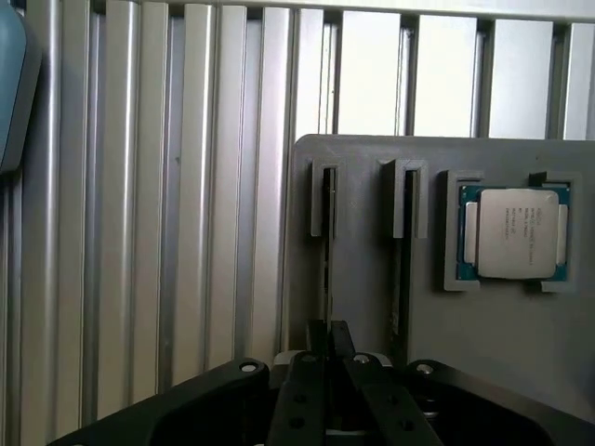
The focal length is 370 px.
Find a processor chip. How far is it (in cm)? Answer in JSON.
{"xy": [517, 225], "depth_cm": 16.9}
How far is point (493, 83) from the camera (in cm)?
18.9
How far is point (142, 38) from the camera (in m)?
0.188
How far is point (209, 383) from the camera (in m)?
0.094
